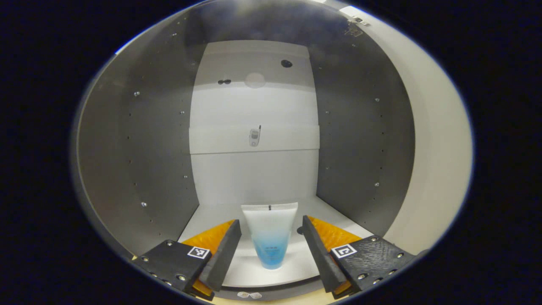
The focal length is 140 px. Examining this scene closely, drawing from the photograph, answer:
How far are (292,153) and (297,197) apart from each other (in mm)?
157

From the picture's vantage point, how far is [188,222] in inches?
9.41

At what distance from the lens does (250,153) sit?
0.353 m

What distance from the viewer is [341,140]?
28.8 centimetres

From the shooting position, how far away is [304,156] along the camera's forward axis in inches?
15.18

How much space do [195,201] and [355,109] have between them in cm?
47.3

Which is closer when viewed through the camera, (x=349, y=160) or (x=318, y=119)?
(x=349, y=160)

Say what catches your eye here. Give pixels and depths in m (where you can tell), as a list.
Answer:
- white-to-blue squeeze tube (269, 235): 0.115 m
- open cabinet door (436, 140)

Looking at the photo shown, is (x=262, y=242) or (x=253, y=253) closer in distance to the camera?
(x=262, y=242)

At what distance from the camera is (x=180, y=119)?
0.254 metres

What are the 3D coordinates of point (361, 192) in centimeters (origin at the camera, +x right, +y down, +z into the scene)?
(18.4, 8.8, 21.7)

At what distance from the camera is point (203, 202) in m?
0.342

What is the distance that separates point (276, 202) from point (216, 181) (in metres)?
0.187

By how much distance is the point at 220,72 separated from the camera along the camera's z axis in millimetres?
317

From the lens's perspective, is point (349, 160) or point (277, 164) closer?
point (349, 160)

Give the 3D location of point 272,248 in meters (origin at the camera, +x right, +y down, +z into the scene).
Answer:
(0.002, 0.122, 0.118)

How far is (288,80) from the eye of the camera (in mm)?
363

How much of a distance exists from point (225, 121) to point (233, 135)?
5.0 centimetres
